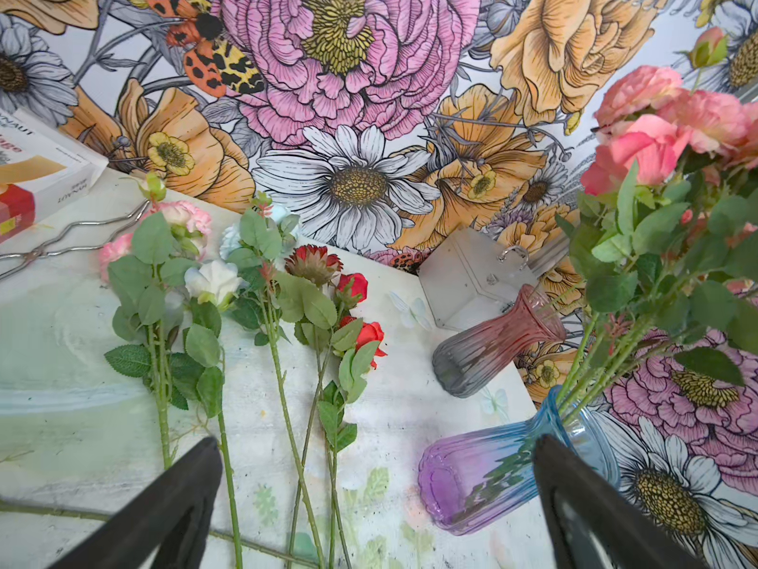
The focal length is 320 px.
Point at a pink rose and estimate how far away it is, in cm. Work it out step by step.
Position in the image: (652, 143)
Edges: (619, 135), (653, 185)
Apparent size = sqrt((653 - 619)^2 + (185 - 135)^2) = 60 px
Actual size: about 5.3 cm
Distance from the camera = focal length * actual size / apparent size = 320 * 5.3 / 60 = 28.3 cm
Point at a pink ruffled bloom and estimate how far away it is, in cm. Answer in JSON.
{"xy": [355, 66], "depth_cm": 43.2}
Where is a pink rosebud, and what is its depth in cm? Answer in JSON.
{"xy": [118, 247], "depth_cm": 32.7}
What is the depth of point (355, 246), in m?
0.69
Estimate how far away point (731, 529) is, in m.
0.53
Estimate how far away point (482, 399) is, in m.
0.65
